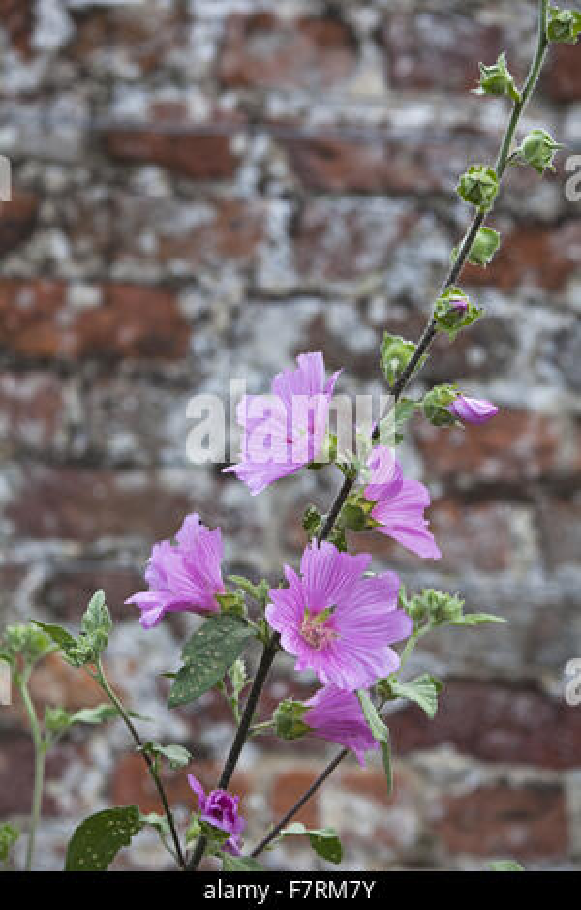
Input: Ignore everything else; how wide is the green stem located at (146, 759)? (in mm) Leave out the unit.
Output: 4
Input: Tell me how wide the pink flower located at (339, 618) is. (in mm) Leave out the unit.
Output: 74
Input: Depth to the pink flower located at (339, 618), please. (in mm) Leave out the unit.
Output: 856
